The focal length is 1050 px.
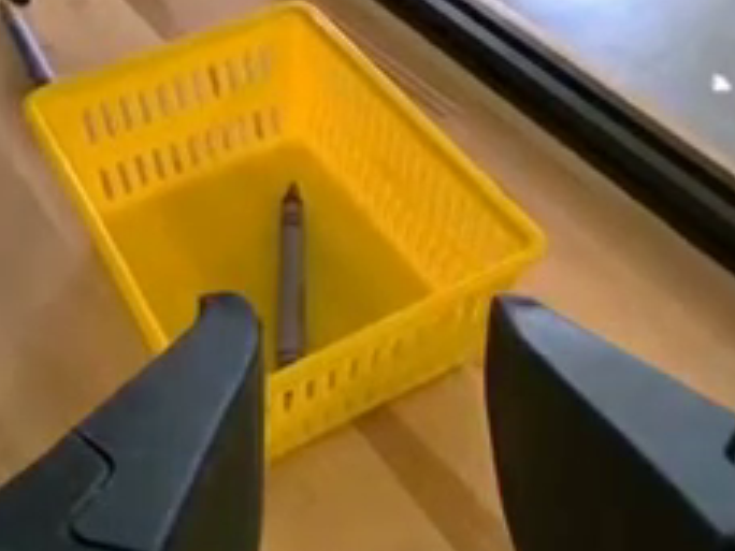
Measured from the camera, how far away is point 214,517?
7.3 centimetres

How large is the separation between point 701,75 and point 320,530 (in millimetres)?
1665

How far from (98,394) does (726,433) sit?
286mm

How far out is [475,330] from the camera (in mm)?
324

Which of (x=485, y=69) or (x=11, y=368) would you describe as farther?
(x=485, y=69)

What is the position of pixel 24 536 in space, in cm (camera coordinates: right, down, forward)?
(-2.0, 1.5, 6.0)

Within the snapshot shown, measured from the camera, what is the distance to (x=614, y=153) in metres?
0.40

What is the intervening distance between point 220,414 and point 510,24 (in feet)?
1.29

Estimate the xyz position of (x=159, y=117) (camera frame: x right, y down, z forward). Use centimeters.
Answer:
(-7.7, -5.8, 37.8)

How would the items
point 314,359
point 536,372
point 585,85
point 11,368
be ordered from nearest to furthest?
point 536,372, point 314,359, point 11,368, point 585,85

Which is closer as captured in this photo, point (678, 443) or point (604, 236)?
point (678, 443)

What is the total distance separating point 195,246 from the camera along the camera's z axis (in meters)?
0.38

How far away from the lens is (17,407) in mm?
337

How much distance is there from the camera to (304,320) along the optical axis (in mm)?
353

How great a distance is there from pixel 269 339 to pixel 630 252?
0.13 meters

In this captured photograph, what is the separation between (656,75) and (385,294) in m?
1.57

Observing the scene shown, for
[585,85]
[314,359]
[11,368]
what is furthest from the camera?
[585,85]

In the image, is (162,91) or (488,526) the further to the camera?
(162,91)

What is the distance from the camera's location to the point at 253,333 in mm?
95

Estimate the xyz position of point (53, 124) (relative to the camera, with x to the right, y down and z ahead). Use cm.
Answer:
(-11.0, -5.3, 35.6)

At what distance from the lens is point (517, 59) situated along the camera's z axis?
0.42m

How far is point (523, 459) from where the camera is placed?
0.10 m

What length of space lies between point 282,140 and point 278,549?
168mm
